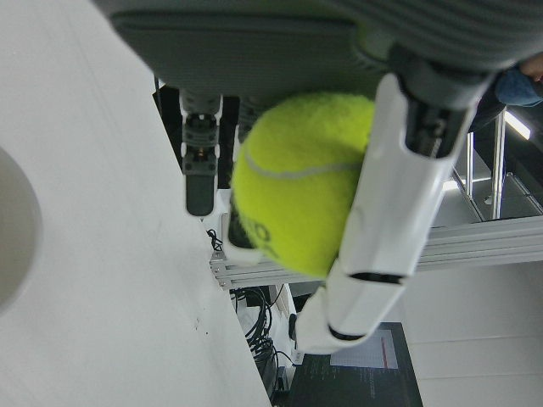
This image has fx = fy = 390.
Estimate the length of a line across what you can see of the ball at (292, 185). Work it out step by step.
Physical size ≈ 4.9 cm
Edge pixels: (272, 258), (319, 93)
Apparent size = √((319 − 272)² + (258 − 93)²) = 172 px
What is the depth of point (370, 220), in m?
0.084
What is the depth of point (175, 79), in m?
0.092
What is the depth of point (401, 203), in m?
0.080
